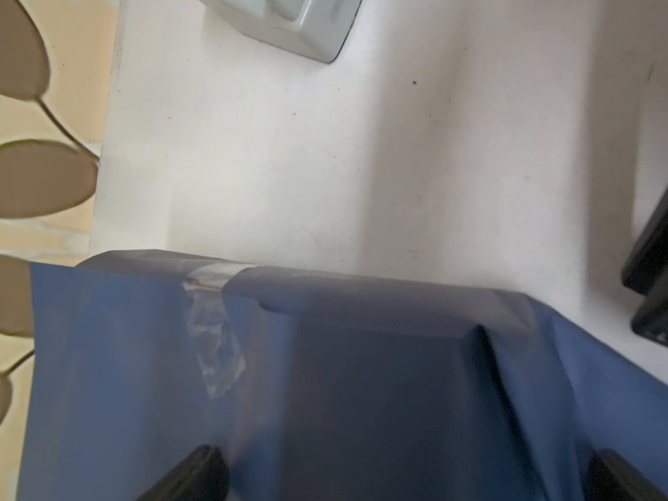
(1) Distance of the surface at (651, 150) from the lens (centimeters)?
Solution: About 9.7 centimeters.
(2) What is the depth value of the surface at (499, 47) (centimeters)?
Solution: About 13.7 centimeters from the camera.
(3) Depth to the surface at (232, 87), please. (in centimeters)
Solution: It's 26.8 centimeters away.
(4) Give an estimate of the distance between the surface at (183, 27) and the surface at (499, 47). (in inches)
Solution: They're about 10.4 inches apart.
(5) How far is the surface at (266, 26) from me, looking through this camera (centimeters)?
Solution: I'd estimate 19.9 centimeters.
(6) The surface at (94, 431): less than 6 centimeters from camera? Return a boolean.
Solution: False
